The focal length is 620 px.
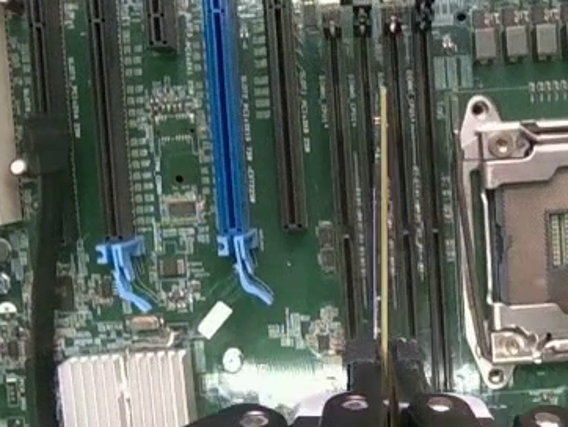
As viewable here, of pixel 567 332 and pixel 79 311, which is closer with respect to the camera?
pixel 567 332

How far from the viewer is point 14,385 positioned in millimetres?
239

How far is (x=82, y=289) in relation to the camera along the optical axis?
23.2 centimetres

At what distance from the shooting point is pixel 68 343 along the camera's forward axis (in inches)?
9.25

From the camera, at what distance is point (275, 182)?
220mm

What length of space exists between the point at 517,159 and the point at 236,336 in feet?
0.384

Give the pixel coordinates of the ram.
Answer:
(383,212)

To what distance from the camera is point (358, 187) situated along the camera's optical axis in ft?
0.705

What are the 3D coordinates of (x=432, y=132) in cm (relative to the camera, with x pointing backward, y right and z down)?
(-21.0, 5.1, -2.8)

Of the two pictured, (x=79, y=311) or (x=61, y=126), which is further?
(x=79, y=311)

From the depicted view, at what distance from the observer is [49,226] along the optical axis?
0.213 metres

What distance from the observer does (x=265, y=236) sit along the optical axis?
0.223 meters

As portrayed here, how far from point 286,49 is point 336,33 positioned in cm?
1.8

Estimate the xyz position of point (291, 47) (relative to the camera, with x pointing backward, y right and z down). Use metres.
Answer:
(-0.210, 0.003, -0.057)

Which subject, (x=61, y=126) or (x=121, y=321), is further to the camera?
(x=121, y=321)

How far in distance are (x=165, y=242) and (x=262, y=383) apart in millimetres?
62

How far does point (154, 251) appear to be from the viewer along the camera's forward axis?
228 millimetres

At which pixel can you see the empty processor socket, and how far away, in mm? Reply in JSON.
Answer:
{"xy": [565, 225], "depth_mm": 209}

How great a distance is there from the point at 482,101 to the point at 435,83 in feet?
0.058
